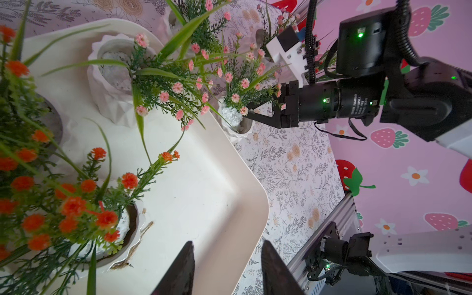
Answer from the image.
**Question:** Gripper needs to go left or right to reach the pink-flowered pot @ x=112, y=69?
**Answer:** left

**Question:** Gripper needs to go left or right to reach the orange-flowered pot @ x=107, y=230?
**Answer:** left

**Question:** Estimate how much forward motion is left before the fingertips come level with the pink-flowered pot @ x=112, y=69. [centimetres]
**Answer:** 15

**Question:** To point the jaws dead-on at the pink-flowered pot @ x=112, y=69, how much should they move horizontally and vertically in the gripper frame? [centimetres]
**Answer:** left: 14, then up: 8

